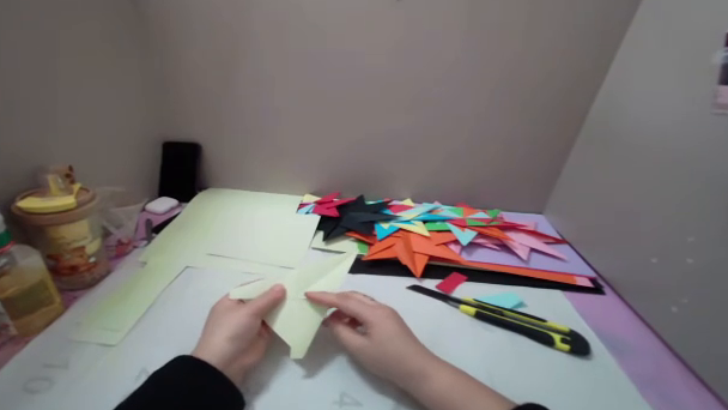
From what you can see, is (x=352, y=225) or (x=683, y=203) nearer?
(x=683, y=203)

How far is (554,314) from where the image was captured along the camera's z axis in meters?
0.544

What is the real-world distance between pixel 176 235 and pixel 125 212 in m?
0.094

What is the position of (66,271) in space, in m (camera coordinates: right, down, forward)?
(-0.383, 0.114, 0.456)

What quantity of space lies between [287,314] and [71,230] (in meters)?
0.293

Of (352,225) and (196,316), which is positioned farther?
(352,225)

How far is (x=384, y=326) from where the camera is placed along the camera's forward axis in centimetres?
38.5

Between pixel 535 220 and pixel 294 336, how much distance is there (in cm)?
57.2

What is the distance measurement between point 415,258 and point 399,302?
0.323 ft

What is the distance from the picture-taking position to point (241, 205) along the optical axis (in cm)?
71.2

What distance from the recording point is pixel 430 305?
0.525 metres

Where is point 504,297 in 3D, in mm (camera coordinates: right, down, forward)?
(188, 165, 569)

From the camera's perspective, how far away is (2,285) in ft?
1.192

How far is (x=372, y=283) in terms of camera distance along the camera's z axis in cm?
55.7

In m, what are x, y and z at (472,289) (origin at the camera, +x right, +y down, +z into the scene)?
(0.148, 0.155, 0.575)

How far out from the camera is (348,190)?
0.796 m

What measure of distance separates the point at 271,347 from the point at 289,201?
0.387 metres

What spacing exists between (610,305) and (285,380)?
0.461 meters

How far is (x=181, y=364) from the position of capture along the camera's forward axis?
0.350 meters

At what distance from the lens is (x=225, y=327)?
14.62 inches
